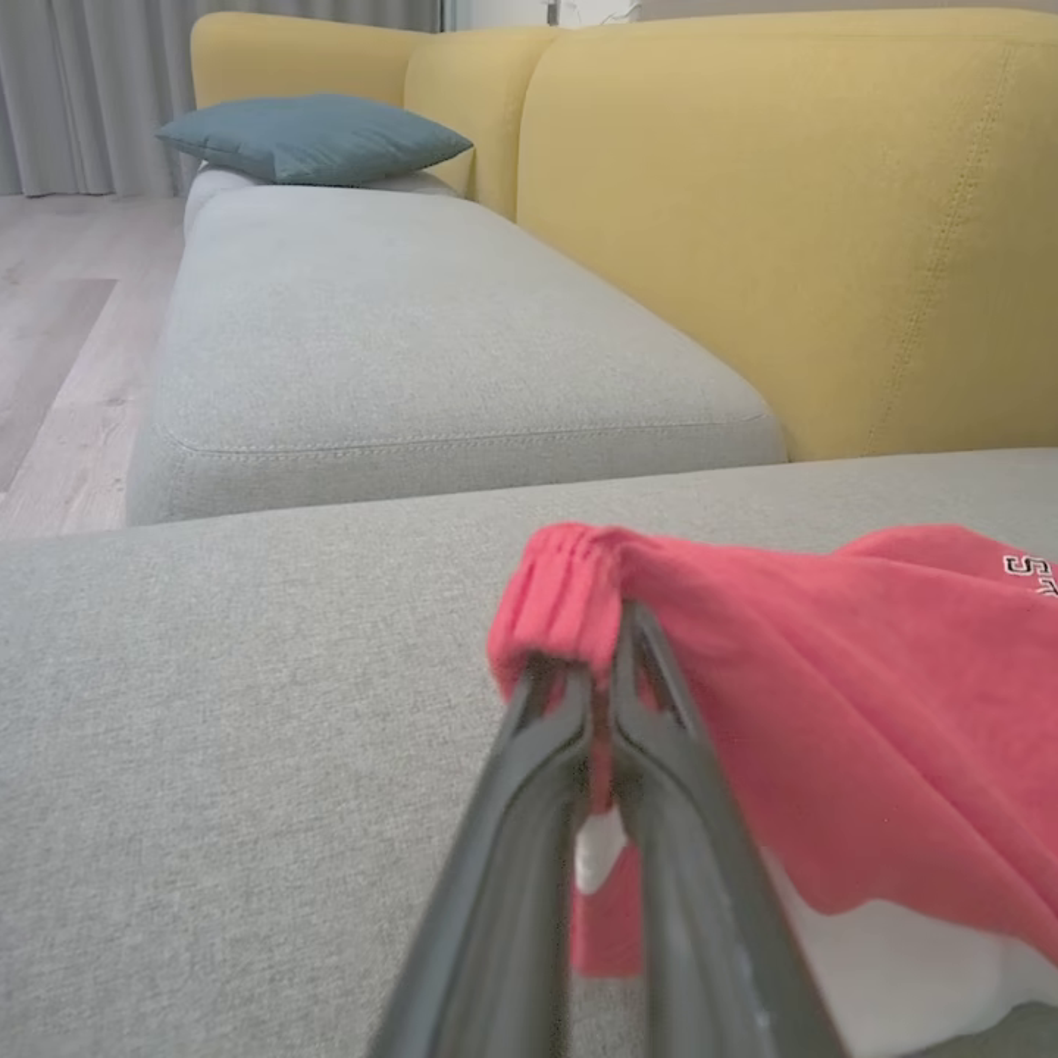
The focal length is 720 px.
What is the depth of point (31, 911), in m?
0.179
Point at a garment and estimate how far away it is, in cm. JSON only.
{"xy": [985, 729], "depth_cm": 15.5}
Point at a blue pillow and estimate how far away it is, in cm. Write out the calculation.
Position in the image: (338, 141)
Edges: (162, 140), (468, 140)
Size in pixels = 468 - 162 = 306 px
True size ≈ 63.3 cm
Distance from the camera = focal length * true size / size in pixels = 720 * 63.3 / 306 = 148.9 cm
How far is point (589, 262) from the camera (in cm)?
115.1
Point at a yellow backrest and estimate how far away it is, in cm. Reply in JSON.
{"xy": [867, 185], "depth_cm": 61.6}
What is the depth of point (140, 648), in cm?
26.6
